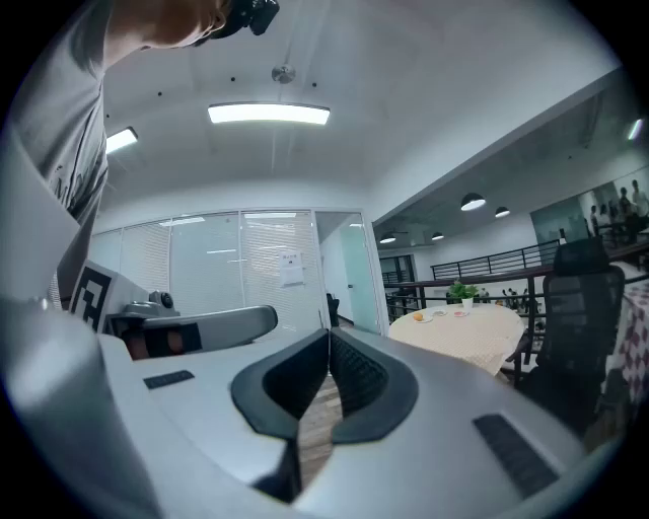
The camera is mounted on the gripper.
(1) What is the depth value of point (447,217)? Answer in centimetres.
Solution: 562.1 centimetres, roughly.
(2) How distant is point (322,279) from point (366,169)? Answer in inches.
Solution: It's about 90.8 inches.
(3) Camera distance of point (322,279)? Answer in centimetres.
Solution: I'd say 228.6 centimetres.
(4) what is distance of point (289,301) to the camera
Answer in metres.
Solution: About 2.064 metres.
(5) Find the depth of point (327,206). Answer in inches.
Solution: 100.4 inches.
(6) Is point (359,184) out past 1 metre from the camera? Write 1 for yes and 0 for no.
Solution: 1
